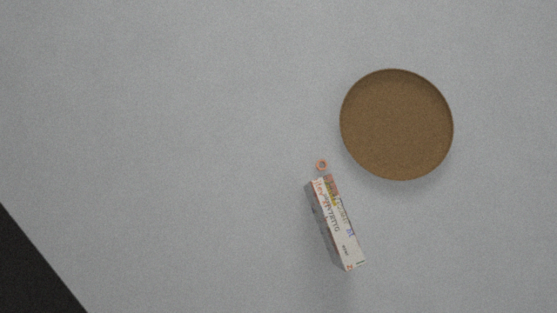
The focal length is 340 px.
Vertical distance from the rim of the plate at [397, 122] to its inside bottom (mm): 9
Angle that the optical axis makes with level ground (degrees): 79
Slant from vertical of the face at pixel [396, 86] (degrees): 90
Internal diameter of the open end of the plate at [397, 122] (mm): 142
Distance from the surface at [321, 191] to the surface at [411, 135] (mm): 161
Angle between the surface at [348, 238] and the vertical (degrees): 90
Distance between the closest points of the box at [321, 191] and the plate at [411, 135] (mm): 47
